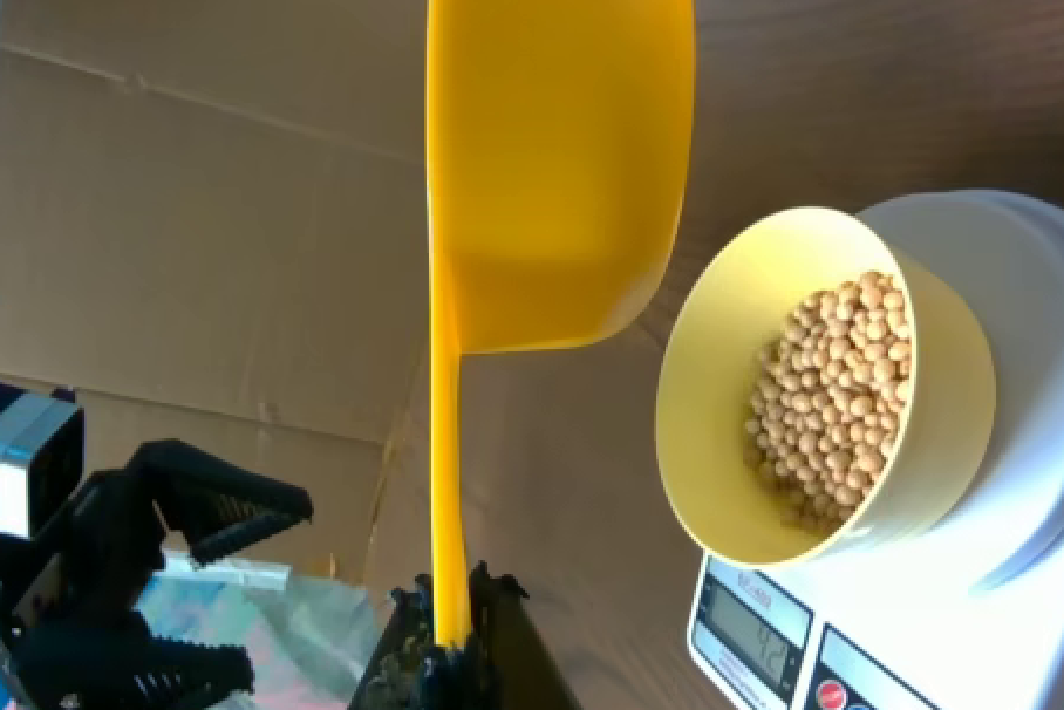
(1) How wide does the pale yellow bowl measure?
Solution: Side to side, the width of the pale yellow bowl is about 11 cm.
